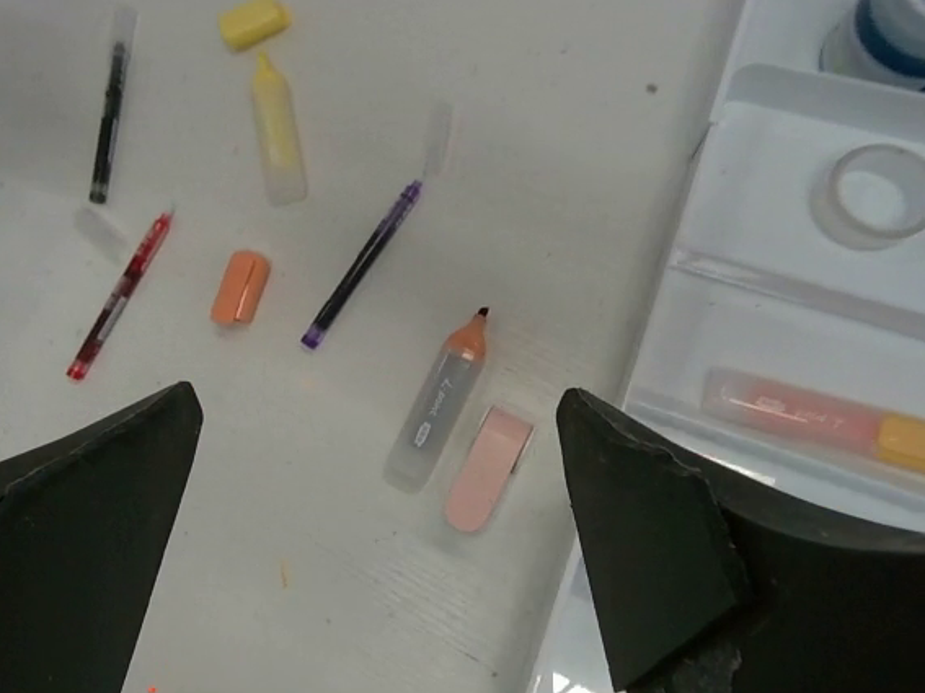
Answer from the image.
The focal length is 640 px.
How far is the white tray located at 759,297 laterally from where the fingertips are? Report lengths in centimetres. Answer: Right: 18.9 centimetres
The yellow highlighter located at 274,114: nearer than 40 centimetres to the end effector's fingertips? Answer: Yes
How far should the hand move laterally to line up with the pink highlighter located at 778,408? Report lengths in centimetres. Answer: Right: 18.7 centimetres
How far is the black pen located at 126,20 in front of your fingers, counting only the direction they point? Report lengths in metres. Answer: 0.361 metres
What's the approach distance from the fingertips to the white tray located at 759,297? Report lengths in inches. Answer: 5.6 inches
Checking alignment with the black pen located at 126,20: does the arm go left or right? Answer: Left
